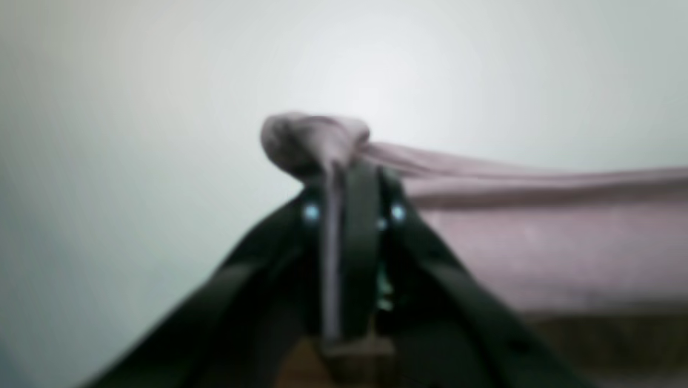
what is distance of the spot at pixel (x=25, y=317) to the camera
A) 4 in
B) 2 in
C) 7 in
C) 7 in
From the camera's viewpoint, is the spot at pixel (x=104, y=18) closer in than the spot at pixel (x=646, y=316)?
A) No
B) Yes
A) No
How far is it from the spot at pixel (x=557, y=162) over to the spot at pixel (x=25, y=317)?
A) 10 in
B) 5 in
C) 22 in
A) 10 in
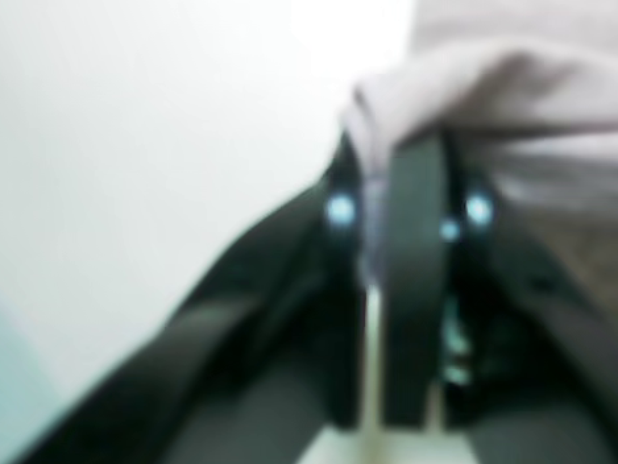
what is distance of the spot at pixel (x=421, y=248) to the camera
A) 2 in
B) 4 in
B) 4 in
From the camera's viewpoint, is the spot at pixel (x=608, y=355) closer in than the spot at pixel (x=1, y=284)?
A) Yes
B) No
A) Yes
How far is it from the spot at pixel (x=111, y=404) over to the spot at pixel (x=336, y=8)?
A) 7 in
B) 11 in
A) 7 in
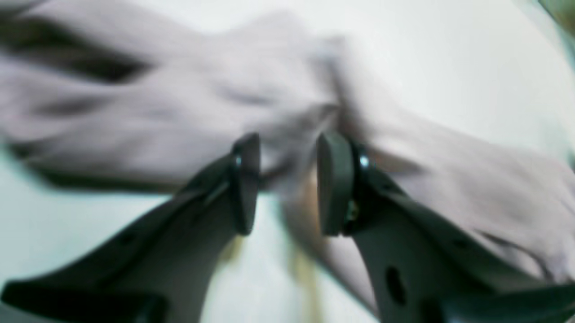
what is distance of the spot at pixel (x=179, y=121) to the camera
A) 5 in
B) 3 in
A) 5 in
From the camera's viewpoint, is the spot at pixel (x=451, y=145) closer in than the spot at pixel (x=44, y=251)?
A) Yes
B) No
B) No
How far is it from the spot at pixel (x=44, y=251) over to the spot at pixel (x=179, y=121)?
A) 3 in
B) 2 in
A) 3 in
